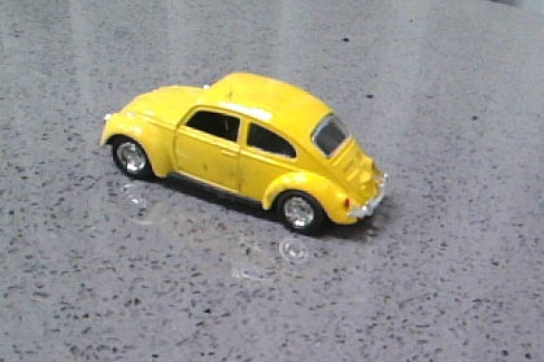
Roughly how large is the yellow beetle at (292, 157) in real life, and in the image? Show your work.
Actual size: about 10.1 cm
Opposite edges: (130, 103), (382, 187)
Size in pixels = sqrt((382 - 130)^2 + (187 - 103)^2) = 266 px
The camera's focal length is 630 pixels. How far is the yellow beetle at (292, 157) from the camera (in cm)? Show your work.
Depth = focal length * actual size / size in pixels = 630 * 10.1 / 266 = 23.9 cm
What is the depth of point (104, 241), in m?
0.21
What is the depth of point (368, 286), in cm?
21.9
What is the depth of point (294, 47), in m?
0.40
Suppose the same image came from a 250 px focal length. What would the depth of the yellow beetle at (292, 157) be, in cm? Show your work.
Depth = focal length * actual size / size in pixels = 250 * 10.1 / 266 = 9.5 cm
